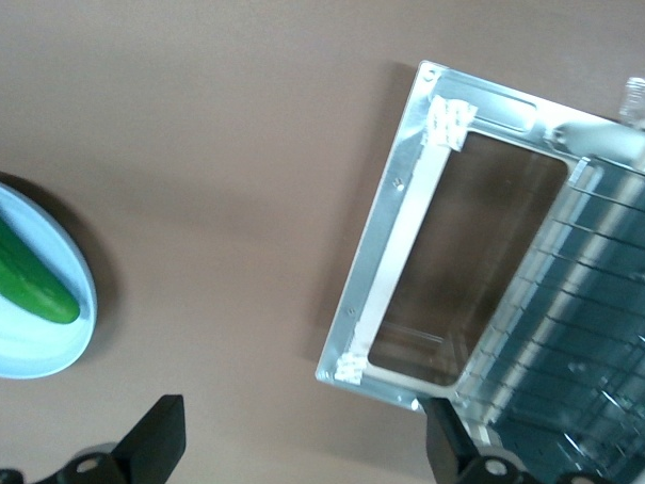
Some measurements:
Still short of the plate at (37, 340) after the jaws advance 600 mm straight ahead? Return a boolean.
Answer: false
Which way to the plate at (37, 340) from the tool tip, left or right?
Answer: left
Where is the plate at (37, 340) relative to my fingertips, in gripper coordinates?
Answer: 316 mm left; 73 mm down; 273 mm forward
